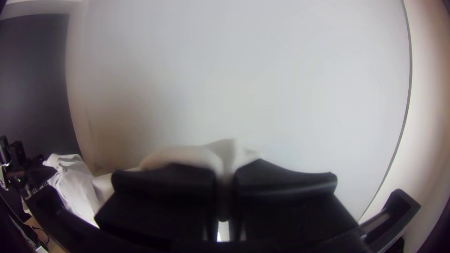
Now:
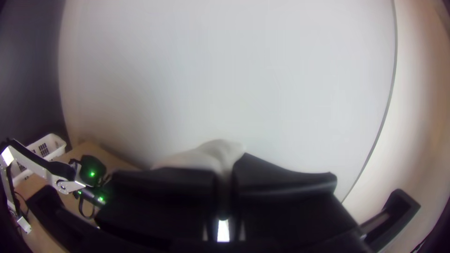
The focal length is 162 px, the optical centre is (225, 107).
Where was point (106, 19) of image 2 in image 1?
[108, 46]
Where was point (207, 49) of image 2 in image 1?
[217, 73]
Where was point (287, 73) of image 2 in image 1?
[304, 91]
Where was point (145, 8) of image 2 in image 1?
[146, 32]
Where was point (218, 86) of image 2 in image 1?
[232, 112]
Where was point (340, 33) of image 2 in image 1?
[355, 40]
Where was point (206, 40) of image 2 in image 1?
[214, 64]
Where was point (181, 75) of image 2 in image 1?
[192, 102]
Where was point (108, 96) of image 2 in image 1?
[119, 125]
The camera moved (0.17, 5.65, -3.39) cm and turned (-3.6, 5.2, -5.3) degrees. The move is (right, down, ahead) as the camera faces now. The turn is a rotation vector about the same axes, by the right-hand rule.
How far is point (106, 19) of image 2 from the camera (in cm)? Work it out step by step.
Match in image 1: (108, 46)
Lens distortion: too large to triangulate
Depth ≈ 58.4 cm
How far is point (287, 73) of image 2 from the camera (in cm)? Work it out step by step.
Match in image 1: (304, 91)
Lens distortion: too large to triangulate
Depth ≈ 50.4 cm
